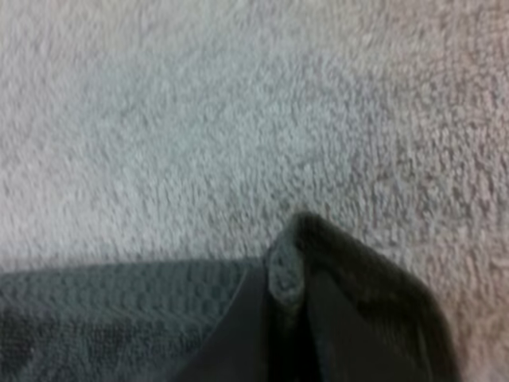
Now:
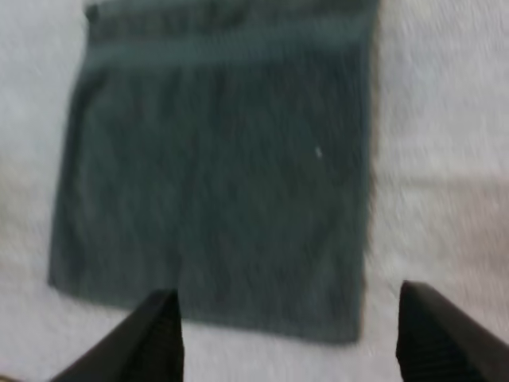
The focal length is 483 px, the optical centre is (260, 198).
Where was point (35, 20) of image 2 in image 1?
out of view
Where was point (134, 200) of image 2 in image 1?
out of view
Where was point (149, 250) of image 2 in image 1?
out of view
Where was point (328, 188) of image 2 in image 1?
out of view
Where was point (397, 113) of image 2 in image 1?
out of view
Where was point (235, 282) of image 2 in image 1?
out of view
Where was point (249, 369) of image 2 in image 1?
out of view
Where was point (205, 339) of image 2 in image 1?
out of view
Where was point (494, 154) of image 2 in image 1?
out of view
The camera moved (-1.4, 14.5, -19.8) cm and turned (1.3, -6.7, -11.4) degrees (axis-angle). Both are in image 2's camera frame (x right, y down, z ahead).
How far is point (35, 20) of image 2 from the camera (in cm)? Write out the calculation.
Match in image 1: out of view, so can't triangulate
Depth by eye ≈ 49.3 cm
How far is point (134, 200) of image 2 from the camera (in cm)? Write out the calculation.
Match in image 1: out of view, so can't triangulate
Depth by eye ≈ 42.3 cm
